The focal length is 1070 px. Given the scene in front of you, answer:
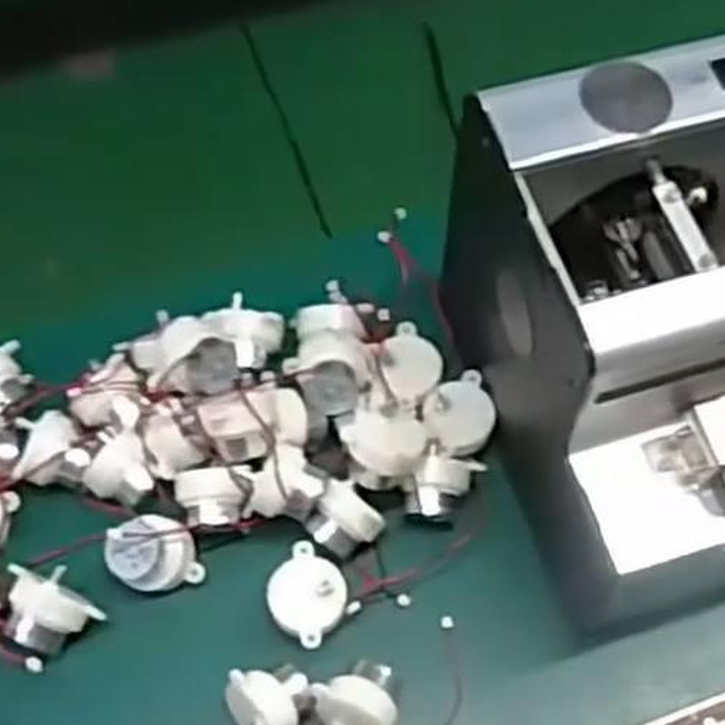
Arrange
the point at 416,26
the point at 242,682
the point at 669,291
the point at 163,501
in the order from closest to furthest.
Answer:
the point at 669,291
the point at 242,682
the point at 163,501
the point at 416,26

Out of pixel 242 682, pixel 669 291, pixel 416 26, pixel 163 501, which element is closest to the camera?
pixel 669 291

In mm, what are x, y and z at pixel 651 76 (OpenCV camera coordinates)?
(109, -105, 415)

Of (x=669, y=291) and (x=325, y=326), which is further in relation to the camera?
(x=325, y=326)

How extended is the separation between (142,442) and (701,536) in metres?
0.237

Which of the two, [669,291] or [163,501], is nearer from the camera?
[669,291]

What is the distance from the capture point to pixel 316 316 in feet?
1.656

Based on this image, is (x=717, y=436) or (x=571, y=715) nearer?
(x=717, y=436)

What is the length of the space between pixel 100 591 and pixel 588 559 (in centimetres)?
20.5

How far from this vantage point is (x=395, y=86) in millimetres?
651

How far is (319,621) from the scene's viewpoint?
433 mm

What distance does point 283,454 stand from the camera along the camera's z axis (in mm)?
451

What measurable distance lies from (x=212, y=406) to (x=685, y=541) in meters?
0.203

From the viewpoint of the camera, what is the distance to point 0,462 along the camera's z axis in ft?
1.526

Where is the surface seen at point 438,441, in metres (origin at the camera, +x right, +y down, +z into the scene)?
(0.034, 0.035, 0.470)

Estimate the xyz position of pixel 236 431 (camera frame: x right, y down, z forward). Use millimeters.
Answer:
(-52, 30, 455)

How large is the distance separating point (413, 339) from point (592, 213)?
0.328 ft

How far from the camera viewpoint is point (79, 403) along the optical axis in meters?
0.478

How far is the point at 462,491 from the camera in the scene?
1.530 feet

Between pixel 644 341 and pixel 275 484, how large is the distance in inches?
6.37

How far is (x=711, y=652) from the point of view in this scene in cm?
44.7

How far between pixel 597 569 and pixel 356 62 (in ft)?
1.196

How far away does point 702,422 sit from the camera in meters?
0.392
